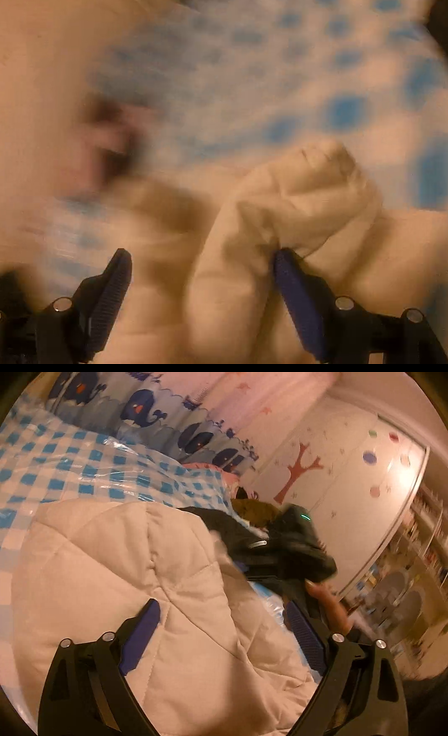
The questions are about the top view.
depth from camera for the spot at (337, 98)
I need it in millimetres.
The image puts the spot at (337, 98) at a depth of 318 mm.

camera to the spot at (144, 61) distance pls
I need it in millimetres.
The spot at (144, 61) is at a depth of 843 mm.

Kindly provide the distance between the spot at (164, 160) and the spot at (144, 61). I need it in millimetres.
Straight-line distance, the spot at (164, 160) to the spot at (144, 61): 447 mm.

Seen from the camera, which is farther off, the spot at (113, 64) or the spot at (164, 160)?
Of the two, the spot at (113, 64) and the spot at (164, 160), the farther is the spot at (113, 64).

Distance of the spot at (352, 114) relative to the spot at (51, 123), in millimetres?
The real-world distance between the spot at (51, 123) and the spot at (352, 114) is approximately 1217 mm.

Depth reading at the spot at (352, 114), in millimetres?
The camera sees the spot at (352, 114) at a depth of 286 mm.

